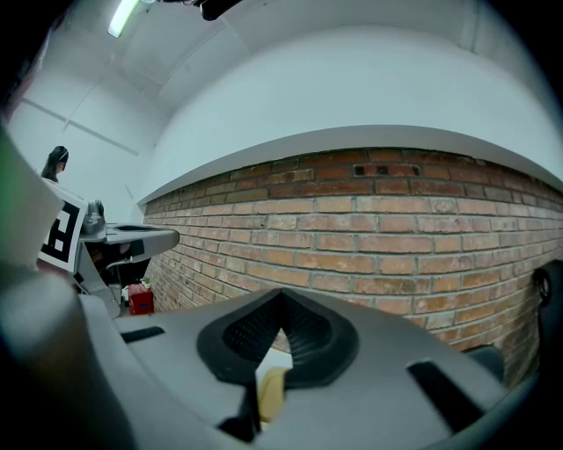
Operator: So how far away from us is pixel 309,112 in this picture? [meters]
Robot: 0.311
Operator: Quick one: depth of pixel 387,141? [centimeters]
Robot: 28.0
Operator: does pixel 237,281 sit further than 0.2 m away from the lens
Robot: yep
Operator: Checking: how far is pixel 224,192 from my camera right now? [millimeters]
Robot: 604
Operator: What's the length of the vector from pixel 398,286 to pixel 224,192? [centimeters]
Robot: 74.8
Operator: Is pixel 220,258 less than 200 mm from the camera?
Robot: nope
